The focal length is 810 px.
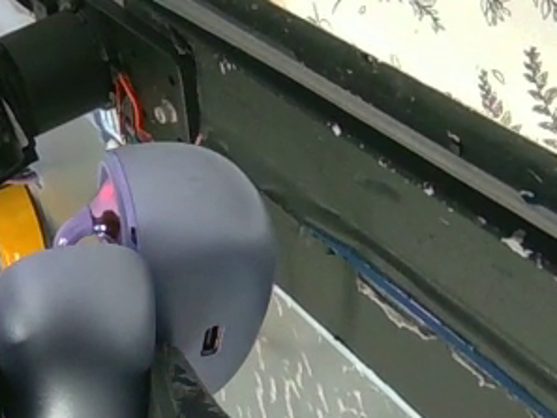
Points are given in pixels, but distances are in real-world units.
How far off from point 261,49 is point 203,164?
239 mm

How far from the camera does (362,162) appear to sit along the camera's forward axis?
13.28 inches

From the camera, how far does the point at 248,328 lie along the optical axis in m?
0.15

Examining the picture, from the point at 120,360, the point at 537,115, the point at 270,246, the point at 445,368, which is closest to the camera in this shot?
the point at 120,360

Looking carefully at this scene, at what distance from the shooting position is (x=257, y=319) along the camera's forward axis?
0.492ft

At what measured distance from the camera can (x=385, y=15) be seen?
29.3 centimetres

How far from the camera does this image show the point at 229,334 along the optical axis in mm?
145

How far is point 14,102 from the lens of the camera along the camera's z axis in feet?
1.47

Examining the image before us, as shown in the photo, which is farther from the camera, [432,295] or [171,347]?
[432,295]

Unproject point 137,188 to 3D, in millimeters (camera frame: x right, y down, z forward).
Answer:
(-23, -3, 130)

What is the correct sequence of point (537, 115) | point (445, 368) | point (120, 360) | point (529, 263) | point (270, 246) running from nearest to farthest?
1. point (120, 360)
2. point (270, 246)
3. point (537, 115)
4. point (529, 263)
5. point (445, 368)

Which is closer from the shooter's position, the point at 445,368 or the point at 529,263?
the point at 529,263

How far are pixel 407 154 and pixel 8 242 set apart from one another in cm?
64.8

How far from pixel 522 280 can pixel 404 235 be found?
0.183 feet

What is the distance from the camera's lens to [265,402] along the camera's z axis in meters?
0.54

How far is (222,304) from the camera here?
139 millimetres

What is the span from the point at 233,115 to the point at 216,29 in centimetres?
4.2

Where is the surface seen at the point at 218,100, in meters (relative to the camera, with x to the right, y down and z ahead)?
(-0.031, -0.054, 0.413)

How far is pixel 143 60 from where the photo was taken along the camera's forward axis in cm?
44.6

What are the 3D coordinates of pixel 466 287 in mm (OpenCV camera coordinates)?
(66, 29, 320)

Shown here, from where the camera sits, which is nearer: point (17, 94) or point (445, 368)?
point (445, 368)

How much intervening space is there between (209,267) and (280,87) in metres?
0.24

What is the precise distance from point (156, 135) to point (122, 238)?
1.166ft
